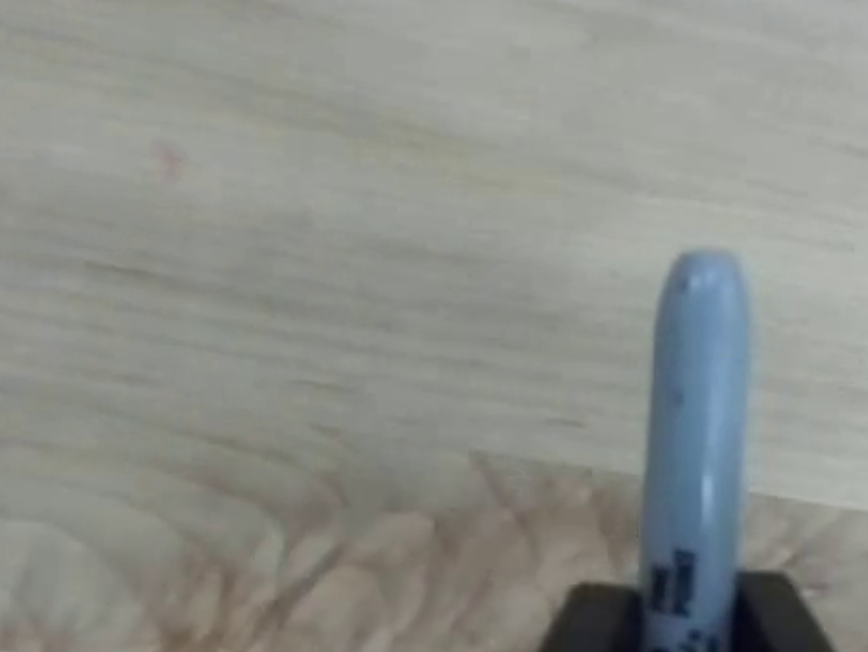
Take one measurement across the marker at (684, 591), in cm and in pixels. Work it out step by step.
Actual size ≈ 1.1 cm
Endpoints: (638, 588), (736, 595)
Size in pixels = √((736 - 638)² + (595 - 588)²) = 98 px
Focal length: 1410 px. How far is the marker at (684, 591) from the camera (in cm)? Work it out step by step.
Depth = focal length × actual size / size in pixels = 1410 × 1.1 / 98 = 15.8 cm
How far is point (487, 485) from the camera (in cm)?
21.8
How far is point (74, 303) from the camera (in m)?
0.21
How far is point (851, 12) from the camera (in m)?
0.21
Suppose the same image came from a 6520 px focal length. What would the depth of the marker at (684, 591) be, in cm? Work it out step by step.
Depth = focal length × actual size / size in pixels = 6520 × 1.1 / 98 = 73.2 cm
